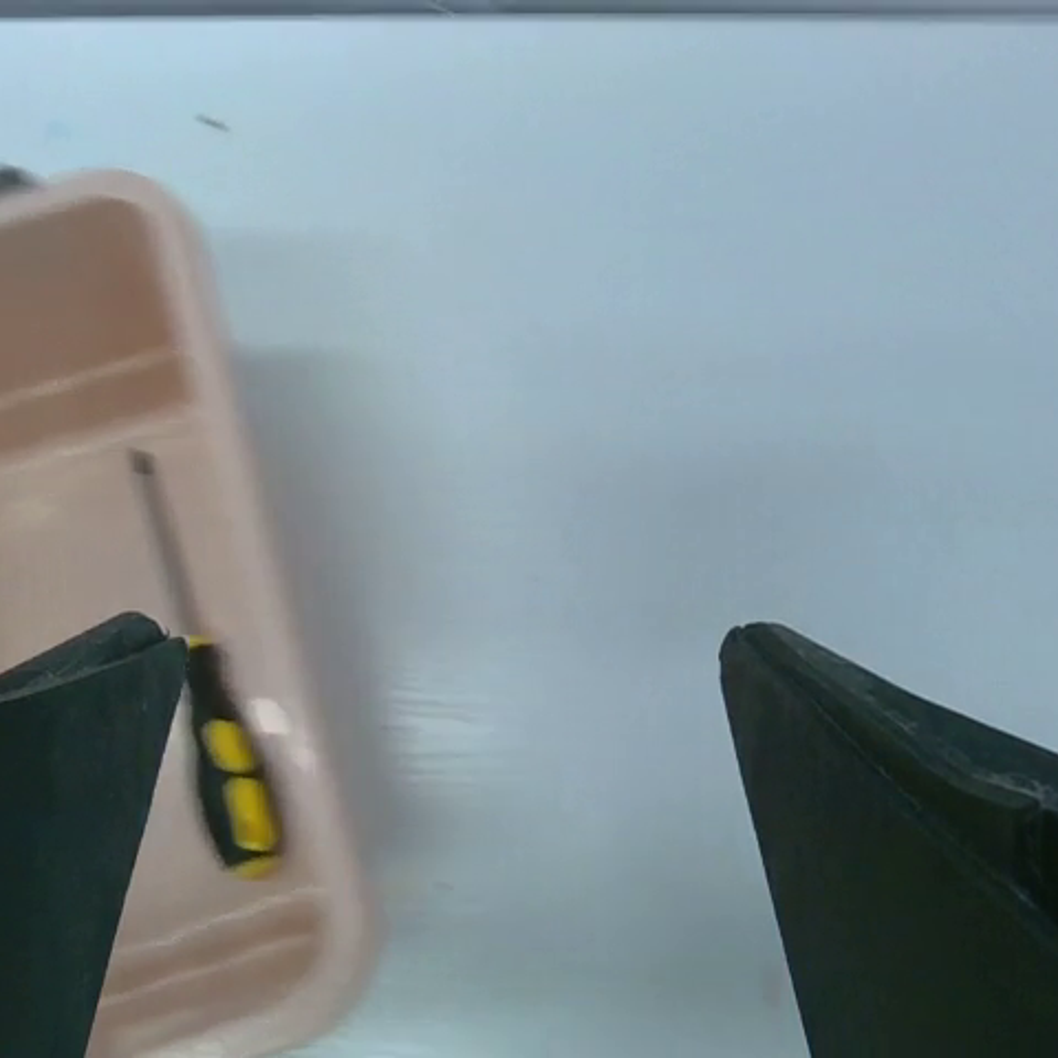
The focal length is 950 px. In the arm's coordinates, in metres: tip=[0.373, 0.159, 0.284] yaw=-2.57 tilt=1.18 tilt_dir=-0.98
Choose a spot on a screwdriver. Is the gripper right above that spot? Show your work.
Screwdriver: pixel (228, 765)
Spot straight below the gripper: (478, 760)
Error right in the picture ≈ -0.103 m
Error up in the picture ≈ -0.004 m
Picture right, in the arm's axes = (cos(yaw), sin(yaw)) = (cos(-2.57), sin(-2.57)) = (-0.841, -0.541)
Picture up, in the arm's axes = (-sin(yaw), cos(yaw)) = (0.541, -0.841)
Move = error right · picture right + error up · picture up = -0.103 · (-0.841, -0.541) + (-0.004) · (0.541, -0.841) = (0.084, 0.059) m
Target = tip + move = (0.373, 0.159) + (0.084, 0.059) = (0.457, 0.218) m
Length of the move = √(0.084² + 0.059²) = 0.103 m
Lined up (within 0.02 m)? 0.103 ≥ 0.02, so no
